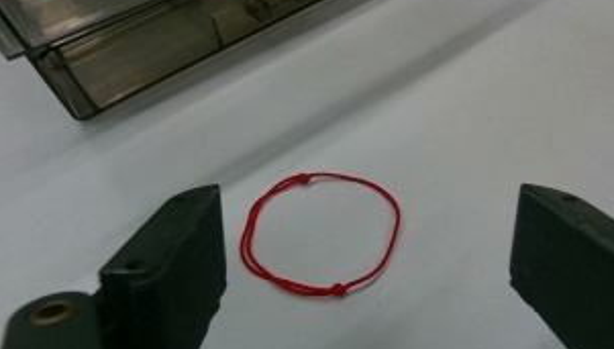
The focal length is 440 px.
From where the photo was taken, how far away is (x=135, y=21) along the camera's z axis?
215mm

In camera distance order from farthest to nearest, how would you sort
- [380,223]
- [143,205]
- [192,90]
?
1. [192,90]
2. [143,205]
3. [380,223]

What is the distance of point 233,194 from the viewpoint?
0.618 ft

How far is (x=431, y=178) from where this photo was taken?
18.0 centimetres

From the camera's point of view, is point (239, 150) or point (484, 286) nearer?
point (484, 286)

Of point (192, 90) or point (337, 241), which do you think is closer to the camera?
point (337, 241)

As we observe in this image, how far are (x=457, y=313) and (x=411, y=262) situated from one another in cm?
2.4

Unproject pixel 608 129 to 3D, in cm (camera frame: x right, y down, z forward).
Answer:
(13.0, -1.9, 18.3)

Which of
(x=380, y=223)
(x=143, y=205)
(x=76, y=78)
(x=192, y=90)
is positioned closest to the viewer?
(x=380, y=223)

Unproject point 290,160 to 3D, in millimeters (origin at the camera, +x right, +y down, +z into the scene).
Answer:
(-7, -6, 197)

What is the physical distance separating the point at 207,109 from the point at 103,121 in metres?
0.054

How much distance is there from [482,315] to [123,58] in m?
0.197

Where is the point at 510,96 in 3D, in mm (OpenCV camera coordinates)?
(96, -36, 203)

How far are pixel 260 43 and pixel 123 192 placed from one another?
0.371ft

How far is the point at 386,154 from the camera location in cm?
19.1

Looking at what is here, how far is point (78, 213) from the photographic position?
0.634 ft

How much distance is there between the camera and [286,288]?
0.519 ft

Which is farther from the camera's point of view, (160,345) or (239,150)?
(239,150)

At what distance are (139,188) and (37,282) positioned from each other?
0.052 meters

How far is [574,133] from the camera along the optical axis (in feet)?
0.603

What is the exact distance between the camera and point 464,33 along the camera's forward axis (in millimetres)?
236

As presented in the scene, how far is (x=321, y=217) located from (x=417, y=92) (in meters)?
0.083

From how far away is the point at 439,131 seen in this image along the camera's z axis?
195mm
